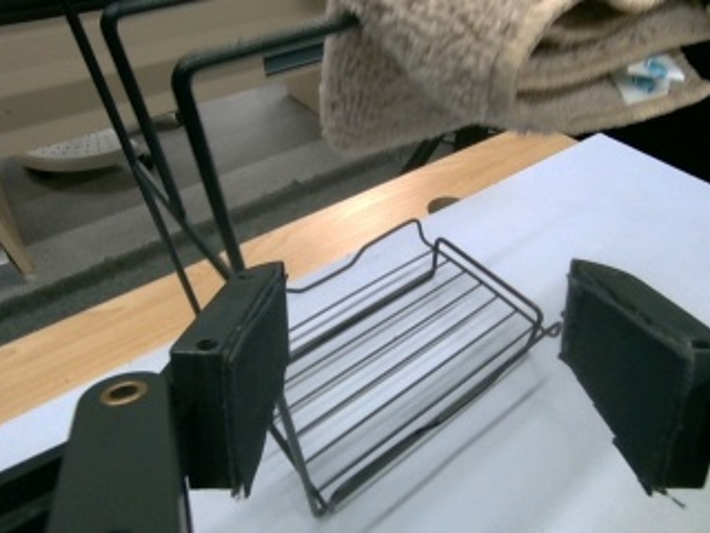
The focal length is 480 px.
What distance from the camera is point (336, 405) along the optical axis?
1.112 ft

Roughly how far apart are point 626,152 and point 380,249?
0.35 metres

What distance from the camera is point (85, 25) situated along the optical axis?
3.621ft

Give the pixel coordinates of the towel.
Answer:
(482, 67)

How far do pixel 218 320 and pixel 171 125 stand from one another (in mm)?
2044

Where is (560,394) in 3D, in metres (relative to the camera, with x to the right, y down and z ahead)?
(0.148, 0.092, 0.339)

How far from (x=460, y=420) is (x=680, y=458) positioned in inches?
10.65

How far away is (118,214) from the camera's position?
152.7 centimetres

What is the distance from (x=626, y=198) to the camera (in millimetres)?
507

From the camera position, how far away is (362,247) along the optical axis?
45.6 centimetres

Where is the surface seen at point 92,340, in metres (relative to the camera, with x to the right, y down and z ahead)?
(-0.218, 0.062, 0.408)

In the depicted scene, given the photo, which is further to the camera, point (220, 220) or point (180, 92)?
point (220, 220)

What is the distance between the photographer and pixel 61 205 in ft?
5.13

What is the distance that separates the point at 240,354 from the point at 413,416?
0.28 m

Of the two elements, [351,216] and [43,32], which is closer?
[351,216]

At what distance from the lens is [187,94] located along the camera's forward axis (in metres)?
0.11

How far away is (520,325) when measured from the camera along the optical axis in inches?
15.17

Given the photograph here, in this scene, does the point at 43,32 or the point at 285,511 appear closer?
the point at 285,511
